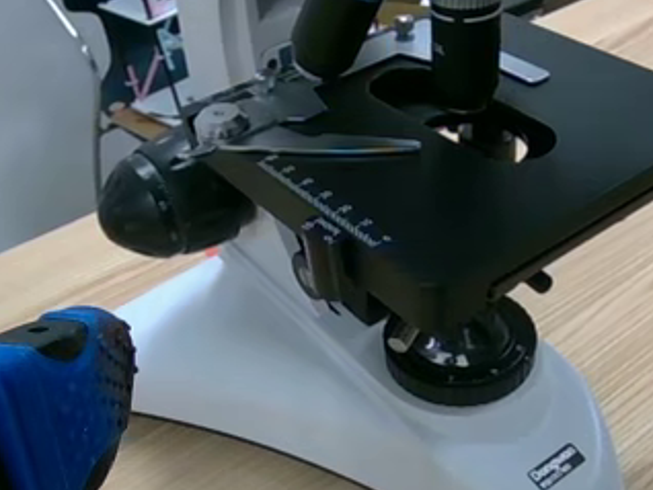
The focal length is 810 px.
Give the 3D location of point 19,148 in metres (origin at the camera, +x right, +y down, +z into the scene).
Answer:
(-0.519, -0.159, 1.449)

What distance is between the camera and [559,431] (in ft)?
1.046

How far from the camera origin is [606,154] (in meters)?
0.248

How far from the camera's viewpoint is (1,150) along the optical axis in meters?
1.423

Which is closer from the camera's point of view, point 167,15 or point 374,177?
point 374,177

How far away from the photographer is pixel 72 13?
4.658ft

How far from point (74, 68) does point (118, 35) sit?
170 mm

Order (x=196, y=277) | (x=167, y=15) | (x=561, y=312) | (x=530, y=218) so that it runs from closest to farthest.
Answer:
(x=530, y=218)
(x=196, y=277)
(x=561, y=312)
(x=167, y=15)

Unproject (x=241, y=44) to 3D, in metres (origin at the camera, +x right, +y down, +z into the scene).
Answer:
(-0.031, -0.074, 0.315)

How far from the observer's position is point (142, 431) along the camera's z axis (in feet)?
1.395

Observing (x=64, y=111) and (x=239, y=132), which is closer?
(x=239, y=132)

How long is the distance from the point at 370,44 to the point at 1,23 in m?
1.210

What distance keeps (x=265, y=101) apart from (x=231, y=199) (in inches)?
2.00

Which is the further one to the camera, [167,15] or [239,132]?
[167,15]

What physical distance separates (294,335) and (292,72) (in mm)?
127

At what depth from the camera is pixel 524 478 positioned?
30.5 cm

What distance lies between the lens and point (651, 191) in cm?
24.8

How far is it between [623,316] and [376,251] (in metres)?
0.283

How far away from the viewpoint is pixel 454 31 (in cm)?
26.6

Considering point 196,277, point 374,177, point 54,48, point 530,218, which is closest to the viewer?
point 530,218

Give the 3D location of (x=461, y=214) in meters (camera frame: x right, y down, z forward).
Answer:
(0.039, -0.008, 0.232)

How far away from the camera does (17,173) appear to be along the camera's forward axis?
4.780ft

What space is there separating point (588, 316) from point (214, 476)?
0.229m
